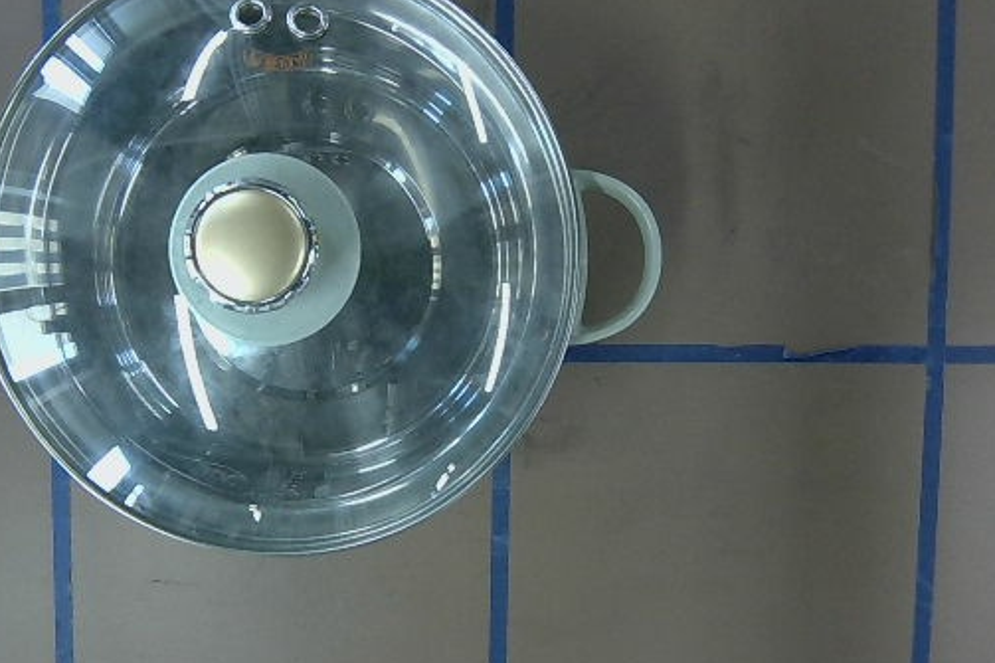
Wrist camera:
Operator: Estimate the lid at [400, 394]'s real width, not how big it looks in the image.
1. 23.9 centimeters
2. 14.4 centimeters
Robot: 1.
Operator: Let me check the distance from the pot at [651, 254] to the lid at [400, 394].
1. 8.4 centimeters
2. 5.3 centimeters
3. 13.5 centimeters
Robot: 3.
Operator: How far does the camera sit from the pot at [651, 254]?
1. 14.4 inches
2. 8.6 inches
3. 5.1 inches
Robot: 1.
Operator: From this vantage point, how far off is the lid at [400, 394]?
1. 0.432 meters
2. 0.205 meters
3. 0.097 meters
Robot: 1.
